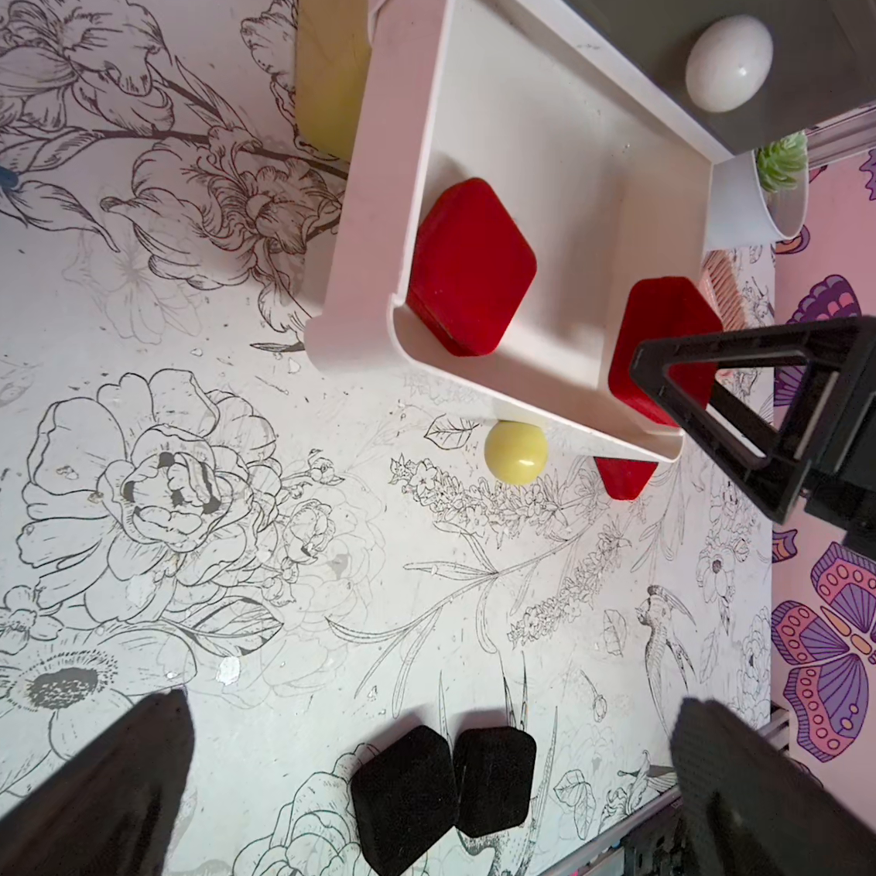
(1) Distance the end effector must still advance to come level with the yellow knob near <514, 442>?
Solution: 0.142 m
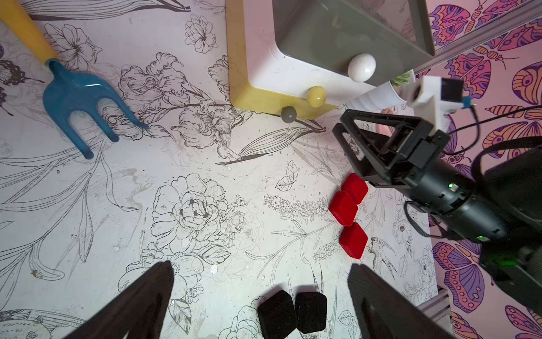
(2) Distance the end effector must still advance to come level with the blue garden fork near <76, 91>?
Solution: 0.179 m
